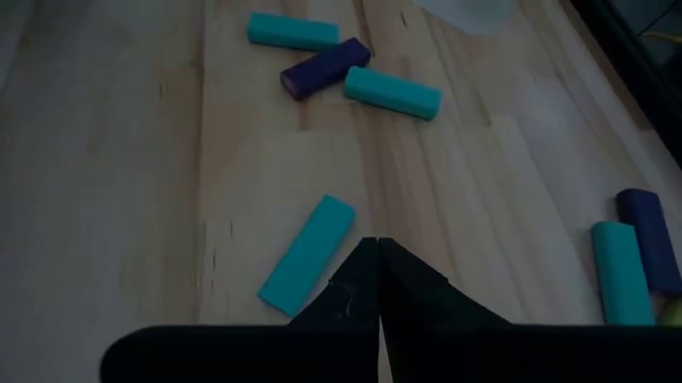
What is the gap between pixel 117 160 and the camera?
233mm

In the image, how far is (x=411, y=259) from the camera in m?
0.087

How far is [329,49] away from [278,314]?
207 millimetres

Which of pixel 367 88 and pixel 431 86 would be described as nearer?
pixel 367 88

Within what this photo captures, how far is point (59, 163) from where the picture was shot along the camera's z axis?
0.228 metres

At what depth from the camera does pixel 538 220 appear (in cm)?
24.9

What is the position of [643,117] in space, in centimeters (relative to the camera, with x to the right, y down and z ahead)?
(27.2, -7.0, 30.9)

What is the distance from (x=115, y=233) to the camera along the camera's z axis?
8.32 inches

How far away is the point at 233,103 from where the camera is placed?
0.869ft

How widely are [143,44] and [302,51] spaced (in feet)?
0.429

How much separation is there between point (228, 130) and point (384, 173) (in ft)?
0.390

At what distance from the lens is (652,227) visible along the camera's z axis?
0.790 feet

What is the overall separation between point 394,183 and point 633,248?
0.167m

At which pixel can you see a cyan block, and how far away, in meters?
(309, 255), 0.207 meters

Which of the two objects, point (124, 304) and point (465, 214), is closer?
point (124, 304)

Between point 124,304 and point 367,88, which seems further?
point 367,88

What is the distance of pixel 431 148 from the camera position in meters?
0.267

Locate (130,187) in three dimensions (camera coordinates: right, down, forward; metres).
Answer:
(-0.140, -0.004, 0.226)
